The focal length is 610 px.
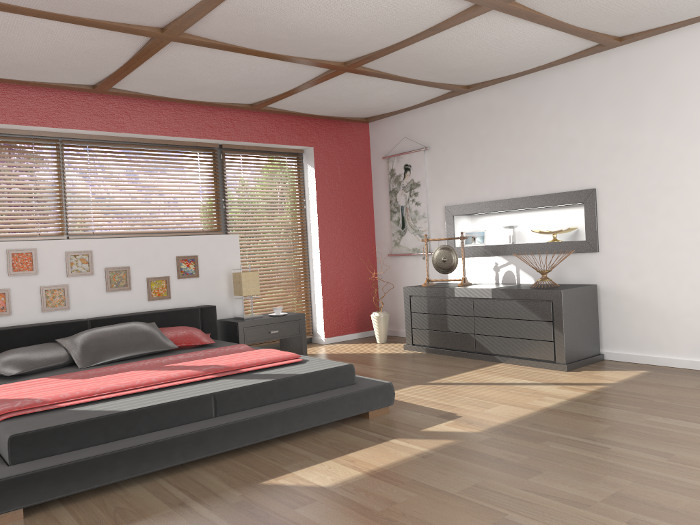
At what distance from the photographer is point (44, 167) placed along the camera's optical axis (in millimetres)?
4946

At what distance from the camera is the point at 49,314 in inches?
185

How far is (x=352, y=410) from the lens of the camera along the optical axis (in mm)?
3430

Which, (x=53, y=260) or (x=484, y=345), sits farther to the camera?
(x=484, y=345)

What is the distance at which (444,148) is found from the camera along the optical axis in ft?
19.9

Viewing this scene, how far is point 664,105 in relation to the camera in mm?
4394

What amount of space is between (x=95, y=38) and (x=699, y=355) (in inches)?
179

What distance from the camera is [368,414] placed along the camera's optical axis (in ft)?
11.6

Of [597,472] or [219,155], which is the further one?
[219,155]

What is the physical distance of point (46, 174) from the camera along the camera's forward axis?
4.97 metres

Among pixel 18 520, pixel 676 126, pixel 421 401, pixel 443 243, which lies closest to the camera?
pixel 18 520

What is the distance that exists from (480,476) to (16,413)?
6.95 ft

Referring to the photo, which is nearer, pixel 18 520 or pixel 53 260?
pixel 18 520

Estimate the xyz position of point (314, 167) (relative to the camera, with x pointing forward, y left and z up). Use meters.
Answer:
(6.43, 0.37, 1.00)

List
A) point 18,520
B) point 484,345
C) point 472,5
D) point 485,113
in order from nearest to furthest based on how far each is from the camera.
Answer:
point 18,520
point 472,5
point 484,345
point 485,113

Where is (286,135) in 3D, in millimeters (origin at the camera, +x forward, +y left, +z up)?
(6219, 656, 1301)

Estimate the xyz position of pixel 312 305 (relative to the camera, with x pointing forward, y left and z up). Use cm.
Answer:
(662, 41, -47)

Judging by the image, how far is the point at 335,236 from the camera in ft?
21.6

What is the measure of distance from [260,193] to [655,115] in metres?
3.65

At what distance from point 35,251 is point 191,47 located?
201 centimetres

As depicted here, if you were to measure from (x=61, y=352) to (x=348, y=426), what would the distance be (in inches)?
82.7

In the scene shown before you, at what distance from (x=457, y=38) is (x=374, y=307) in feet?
11.7

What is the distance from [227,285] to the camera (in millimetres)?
5663
